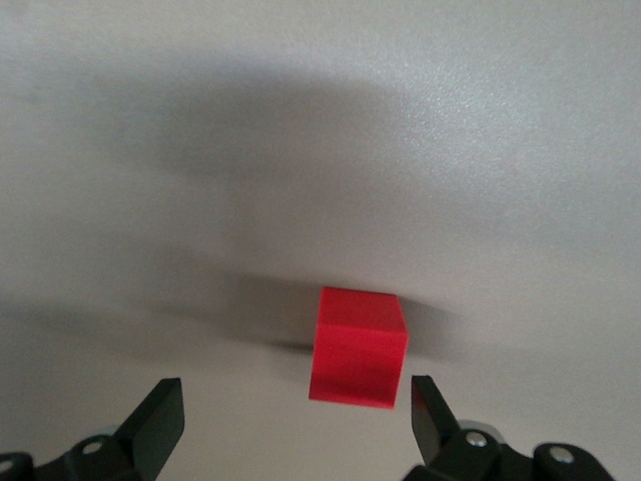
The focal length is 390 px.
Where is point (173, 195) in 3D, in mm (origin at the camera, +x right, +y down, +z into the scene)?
(-63, -20, 164)

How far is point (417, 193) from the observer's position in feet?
0.518

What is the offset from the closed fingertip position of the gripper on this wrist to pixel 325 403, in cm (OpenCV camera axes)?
(1.2, 2.1, 2.9)

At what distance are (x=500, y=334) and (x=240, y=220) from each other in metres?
0.127

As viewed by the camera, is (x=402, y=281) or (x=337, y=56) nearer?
(x=337, y=56)

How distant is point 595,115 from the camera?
0.476 feet

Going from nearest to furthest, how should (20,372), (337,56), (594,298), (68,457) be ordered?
(68,457)
(337,56)
(594,298)
(20,372)

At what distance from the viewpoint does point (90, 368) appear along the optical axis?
19.3cm

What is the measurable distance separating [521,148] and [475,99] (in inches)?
1.05

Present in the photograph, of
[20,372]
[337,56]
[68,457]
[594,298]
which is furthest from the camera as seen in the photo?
[20,372]

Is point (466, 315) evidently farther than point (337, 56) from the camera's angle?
Yes

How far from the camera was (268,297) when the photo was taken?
0.576 ft

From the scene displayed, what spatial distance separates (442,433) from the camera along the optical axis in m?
0.112

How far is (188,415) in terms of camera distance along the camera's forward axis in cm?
19.9

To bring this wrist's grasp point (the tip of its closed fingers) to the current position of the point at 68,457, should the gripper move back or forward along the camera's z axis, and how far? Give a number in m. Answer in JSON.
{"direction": "back", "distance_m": 0.064}

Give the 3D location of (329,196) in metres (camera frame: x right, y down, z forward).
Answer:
(0.002, -0.019, 0.160)

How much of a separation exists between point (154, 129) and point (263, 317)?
0.304ft

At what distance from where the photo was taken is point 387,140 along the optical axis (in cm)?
15.2

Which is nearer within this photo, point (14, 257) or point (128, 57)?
point (128, 57)

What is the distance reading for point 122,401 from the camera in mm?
199

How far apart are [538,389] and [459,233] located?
0.089 m

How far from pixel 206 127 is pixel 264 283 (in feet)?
0.229

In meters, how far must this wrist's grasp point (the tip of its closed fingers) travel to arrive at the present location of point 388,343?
0.046

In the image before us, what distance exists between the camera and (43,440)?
0.209 meters

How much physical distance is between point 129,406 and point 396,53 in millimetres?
208

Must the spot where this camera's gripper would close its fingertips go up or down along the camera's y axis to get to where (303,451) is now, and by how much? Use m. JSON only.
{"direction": "down", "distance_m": 0.050}

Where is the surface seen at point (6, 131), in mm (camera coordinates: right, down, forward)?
(-131, -46, 159)
